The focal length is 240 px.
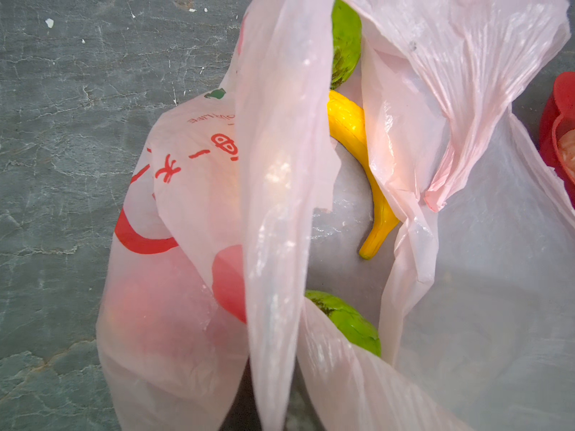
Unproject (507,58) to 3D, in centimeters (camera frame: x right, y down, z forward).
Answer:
(11.0, -7.4, 12.5)

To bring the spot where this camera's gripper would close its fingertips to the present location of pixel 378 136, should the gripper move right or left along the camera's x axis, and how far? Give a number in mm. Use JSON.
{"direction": "right", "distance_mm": 73}

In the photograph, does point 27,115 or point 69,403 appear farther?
point 27,115

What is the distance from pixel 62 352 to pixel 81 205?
0.303ft

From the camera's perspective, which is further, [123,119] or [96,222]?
[123,119]

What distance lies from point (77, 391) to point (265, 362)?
0.160m

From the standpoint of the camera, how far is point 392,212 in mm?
210

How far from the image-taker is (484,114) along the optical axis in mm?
141

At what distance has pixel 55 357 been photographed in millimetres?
147

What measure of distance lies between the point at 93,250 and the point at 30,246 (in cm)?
4.0

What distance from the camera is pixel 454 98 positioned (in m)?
0.134

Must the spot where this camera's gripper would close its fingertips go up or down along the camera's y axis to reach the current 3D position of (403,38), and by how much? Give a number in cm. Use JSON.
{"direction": "up", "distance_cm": 12.3}

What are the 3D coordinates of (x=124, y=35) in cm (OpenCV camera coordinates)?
(-15.9, -16.4, 21.8)

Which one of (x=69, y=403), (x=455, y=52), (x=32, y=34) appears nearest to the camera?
(x=455, y=52)

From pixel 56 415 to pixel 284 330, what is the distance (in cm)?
17.6

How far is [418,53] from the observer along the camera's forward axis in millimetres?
116

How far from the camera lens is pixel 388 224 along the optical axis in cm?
21.1

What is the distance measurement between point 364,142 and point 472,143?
0.237 ft

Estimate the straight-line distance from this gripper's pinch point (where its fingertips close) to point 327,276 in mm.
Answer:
115

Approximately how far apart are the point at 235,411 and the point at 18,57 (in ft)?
1.007

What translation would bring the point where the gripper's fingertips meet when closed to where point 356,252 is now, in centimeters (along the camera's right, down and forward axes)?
(6.6, -1.7, 12.0)

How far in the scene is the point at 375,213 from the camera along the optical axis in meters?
0.219

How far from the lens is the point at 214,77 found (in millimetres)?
230

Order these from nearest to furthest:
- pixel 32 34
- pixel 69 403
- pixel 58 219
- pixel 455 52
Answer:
pixel 455 52 < pixel 69 403 < pixel 58 219 < pixel 32 34

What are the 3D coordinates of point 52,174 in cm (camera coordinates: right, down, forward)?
(-18.1, -2.9, 17.3)

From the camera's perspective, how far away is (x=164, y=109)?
0.208 m

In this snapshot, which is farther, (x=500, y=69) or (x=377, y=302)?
(x=377, y=302)
